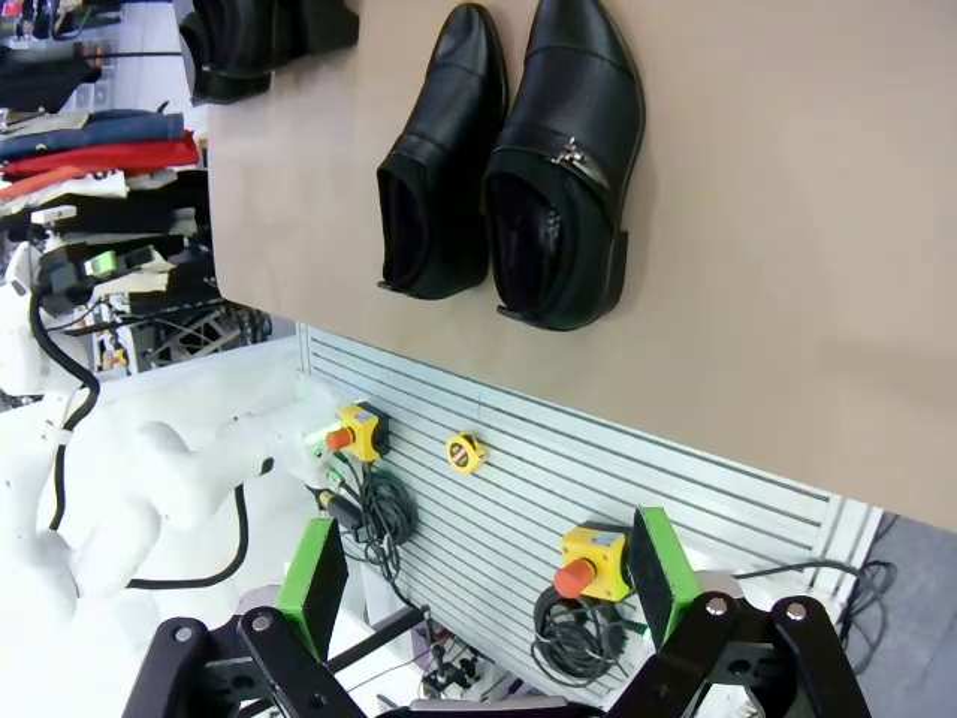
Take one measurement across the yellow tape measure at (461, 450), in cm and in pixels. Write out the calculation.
True size ≈ 6.2 cm
Edges: (450, 439), (479, 467)
Size in the image = √((479 − 450)² + (467 − 439)²) = 40 px
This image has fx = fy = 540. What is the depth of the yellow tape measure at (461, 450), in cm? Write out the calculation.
Distance from the camera = focal length × true size ÷ size in the image = 540 × 6.2 ÷ 40 = 83.7 cm
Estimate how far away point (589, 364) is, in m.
0.456
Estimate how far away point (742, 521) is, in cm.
52.4
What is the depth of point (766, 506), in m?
0.500
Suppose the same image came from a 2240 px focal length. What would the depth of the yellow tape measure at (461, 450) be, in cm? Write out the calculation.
Distance from the camera = focal length × true size ÷ size in the image = 2240 × 6.2 ÷ 40 = 347.2 cm
